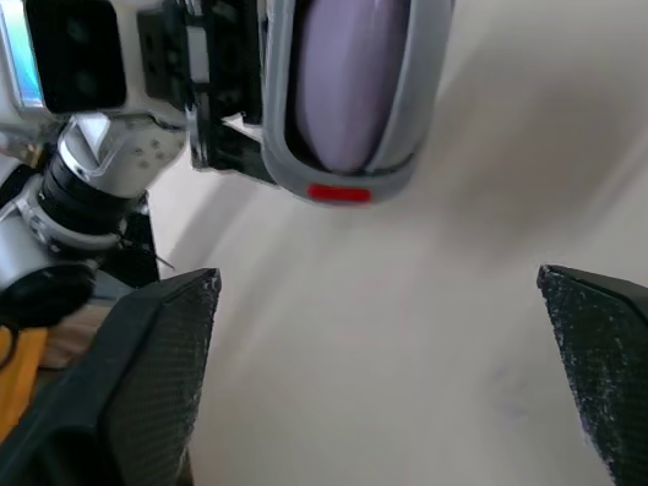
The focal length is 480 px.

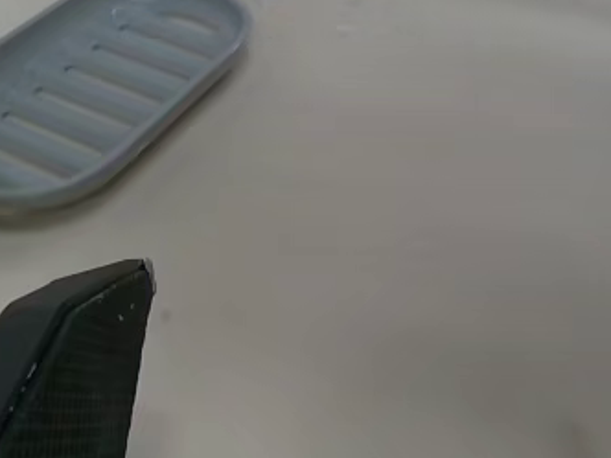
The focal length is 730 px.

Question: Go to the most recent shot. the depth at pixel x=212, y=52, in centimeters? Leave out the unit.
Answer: 18.6

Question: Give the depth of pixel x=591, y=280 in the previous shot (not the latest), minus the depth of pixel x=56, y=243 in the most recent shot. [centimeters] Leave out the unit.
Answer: -5.7

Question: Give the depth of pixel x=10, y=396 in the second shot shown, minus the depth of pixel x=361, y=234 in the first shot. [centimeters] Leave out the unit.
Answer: -17.1

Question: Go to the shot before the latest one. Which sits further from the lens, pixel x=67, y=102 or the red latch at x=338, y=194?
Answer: pixel x=67, y=102

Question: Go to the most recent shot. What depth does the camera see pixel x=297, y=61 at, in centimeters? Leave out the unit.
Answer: 18.6

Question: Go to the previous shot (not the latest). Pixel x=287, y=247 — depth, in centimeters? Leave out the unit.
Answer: 30.4

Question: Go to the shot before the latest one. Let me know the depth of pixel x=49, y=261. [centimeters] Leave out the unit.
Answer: 33.2

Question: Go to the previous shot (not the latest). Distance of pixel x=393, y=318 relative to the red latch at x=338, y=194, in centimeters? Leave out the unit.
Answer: 8.5

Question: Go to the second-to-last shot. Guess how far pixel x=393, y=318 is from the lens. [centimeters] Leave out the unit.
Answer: 19.1

